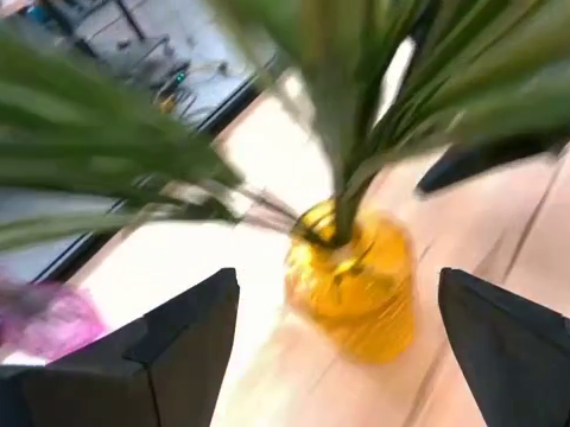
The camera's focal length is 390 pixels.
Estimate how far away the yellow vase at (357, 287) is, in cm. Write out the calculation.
Actual span ≈ 6.5 cm
Edge pixels: (286, 289), (411, 286)
Span in pixels = √((411 - 286)² + (289 - 286)²) = 125 px
Depth = focal length · actual span / span in pixels = 390 · 6.5 / 125 = 20.3 cm
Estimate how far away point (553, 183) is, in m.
0.284
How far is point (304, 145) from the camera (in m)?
0.410
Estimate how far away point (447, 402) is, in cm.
21.7
